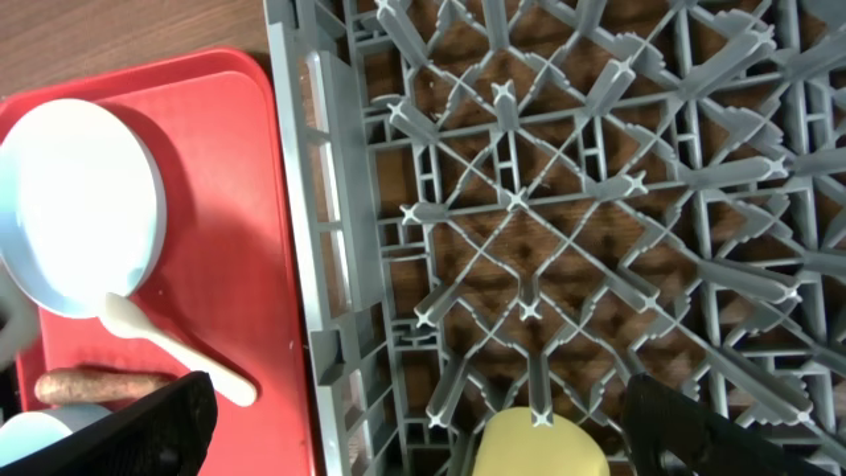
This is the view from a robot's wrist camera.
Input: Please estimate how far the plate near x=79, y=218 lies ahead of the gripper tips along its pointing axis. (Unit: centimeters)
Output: Approximately 27.6 centimeters.
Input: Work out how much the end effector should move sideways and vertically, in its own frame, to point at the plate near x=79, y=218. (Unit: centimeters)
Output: Aligning the claw with the plate near x=79, y=218 in the gripper frame takes 30.3 centimeters to the left and 7.1 centimeters down.
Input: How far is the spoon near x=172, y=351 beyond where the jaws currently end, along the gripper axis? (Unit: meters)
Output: Around 0.205 meters forward.
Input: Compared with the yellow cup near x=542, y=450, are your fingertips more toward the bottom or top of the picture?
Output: The fingertips are closer to the top edge than the yellow cup near x=542, y=450.
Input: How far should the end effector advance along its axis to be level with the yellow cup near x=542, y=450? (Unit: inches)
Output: 3.5 inches forward.
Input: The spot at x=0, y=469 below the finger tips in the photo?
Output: Yes.
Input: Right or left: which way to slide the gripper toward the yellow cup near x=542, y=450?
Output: Easy: right.
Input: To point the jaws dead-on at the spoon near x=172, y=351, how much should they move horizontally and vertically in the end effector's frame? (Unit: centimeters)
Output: The alignment correction needed for the spoon near x=172, y=351 in the gripper frame is 20.3 centimeters to the left and 15.8 centimeters down.
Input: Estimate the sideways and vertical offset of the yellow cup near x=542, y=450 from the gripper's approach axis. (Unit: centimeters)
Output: Go 6.6 centimeters to the right and 12.8 centimeters down.
